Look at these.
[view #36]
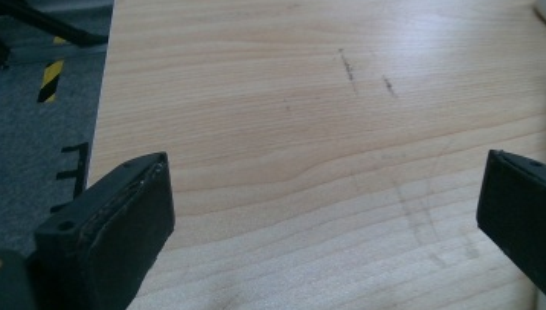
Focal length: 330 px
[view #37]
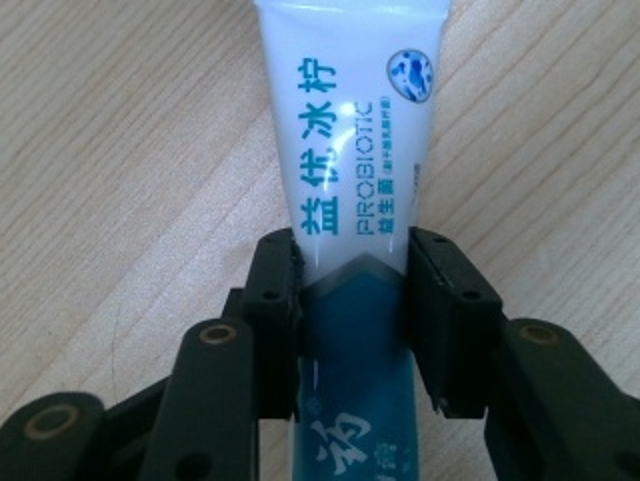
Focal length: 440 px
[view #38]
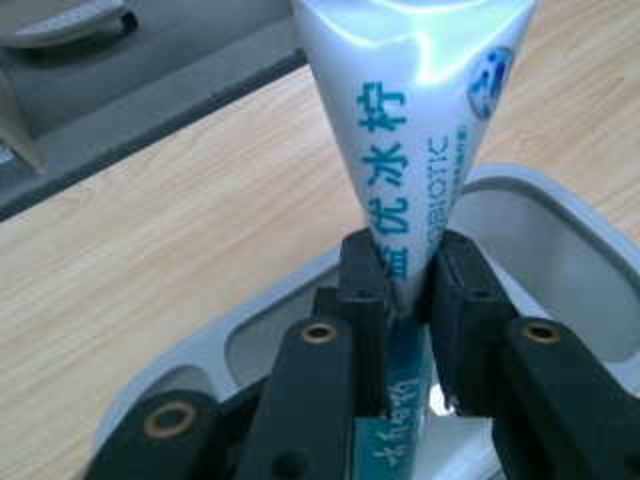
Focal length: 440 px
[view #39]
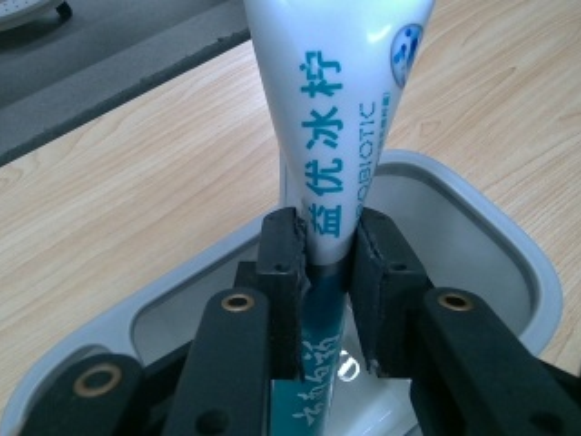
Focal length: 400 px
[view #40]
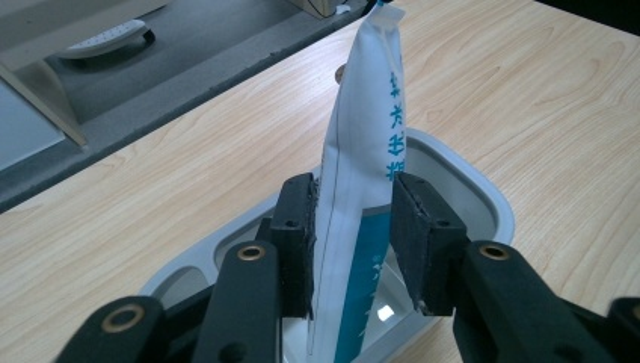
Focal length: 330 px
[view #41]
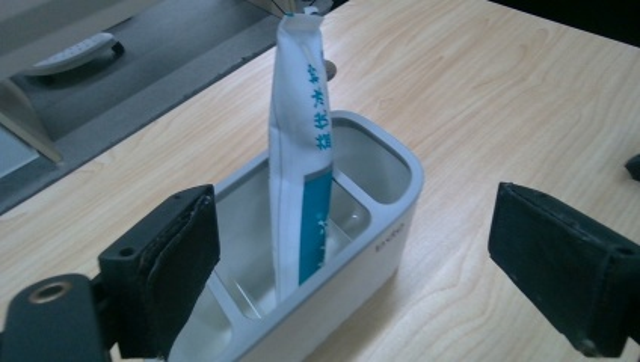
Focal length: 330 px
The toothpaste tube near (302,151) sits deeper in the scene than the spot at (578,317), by 8.8 centimetres.
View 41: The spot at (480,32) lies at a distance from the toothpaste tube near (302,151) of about 35.7 centimetres.
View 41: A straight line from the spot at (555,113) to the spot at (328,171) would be 27.7 centimetres long.
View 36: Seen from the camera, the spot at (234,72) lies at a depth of 20.4 centimetres.
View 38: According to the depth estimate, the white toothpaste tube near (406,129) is 6.7 centimetres from the camera.
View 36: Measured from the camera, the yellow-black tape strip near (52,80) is 113.3 centimetres away.
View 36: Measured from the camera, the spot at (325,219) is 15.0 centimetres away.
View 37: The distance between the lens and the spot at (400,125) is 8.6 centimetres.
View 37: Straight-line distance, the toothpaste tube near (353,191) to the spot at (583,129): 6.7 centimetres.
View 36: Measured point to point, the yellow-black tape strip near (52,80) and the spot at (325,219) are 127.4 centimetres apart.
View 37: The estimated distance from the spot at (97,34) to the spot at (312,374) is 10.4 centimetres.
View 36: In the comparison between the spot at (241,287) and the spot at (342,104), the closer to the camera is the spot at (241,287).
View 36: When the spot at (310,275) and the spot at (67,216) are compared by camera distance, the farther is the spot at (310,275).
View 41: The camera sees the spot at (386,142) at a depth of 17.5 centimetres.
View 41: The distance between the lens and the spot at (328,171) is 16.0 centimetres.
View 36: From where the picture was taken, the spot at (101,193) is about 7.1 centimetres away.
